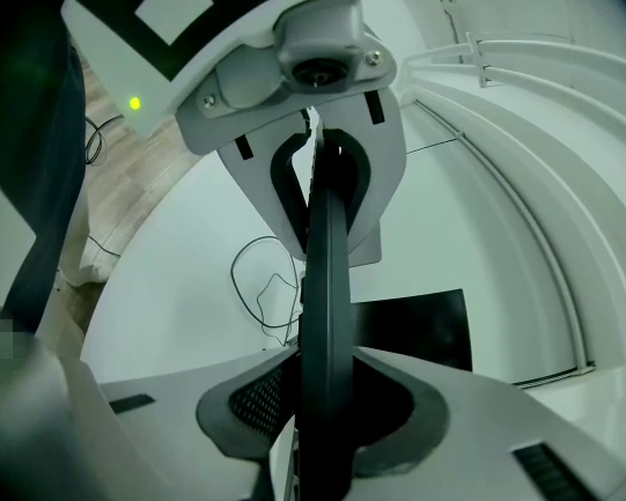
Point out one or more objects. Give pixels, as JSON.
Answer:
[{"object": "keyboard", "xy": [325, 299]}]

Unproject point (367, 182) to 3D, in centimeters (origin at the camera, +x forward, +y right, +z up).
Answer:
(9.4, 3.1, 3.9)

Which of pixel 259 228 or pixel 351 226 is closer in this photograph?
pixel 351 226

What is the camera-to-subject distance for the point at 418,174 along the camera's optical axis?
1085mm

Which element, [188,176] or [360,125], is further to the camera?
[188,176]

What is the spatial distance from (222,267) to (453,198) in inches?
47.06

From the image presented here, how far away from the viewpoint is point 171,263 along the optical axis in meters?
0.324

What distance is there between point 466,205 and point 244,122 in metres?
1.163

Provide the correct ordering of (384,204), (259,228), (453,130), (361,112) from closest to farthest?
(361,112)
(384,204)
(259,228)
(453,130)

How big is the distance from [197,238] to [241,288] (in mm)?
169

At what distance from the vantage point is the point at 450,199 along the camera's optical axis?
85.3cm

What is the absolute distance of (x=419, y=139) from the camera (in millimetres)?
1316

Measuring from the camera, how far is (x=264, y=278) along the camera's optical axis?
1.672ft

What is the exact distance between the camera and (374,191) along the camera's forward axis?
0.097 meters

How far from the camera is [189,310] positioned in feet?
1.080

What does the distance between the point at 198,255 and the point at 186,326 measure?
165 millimetres

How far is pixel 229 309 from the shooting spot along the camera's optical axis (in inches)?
15.96

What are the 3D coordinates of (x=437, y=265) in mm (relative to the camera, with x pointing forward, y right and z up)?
(707, 585, -66)
